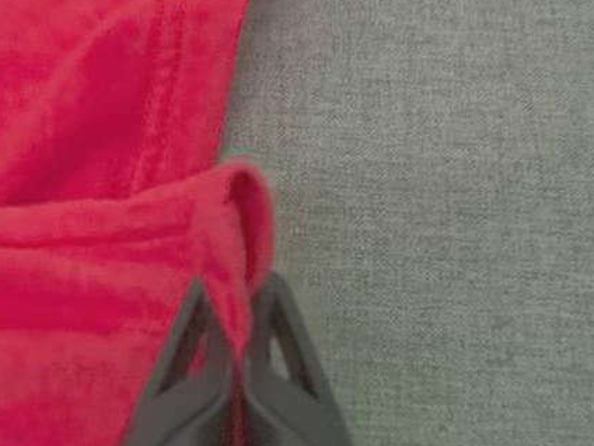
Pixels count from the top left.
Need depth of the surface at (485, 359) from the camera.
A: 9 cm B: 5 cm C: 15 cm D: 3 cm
C
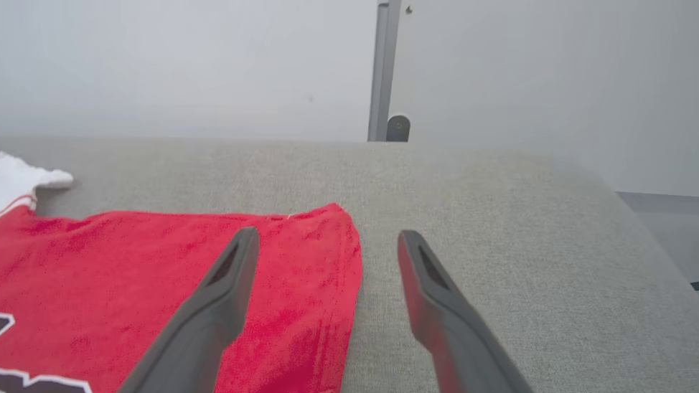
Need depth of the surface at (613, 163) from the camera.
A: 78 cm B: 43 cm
A
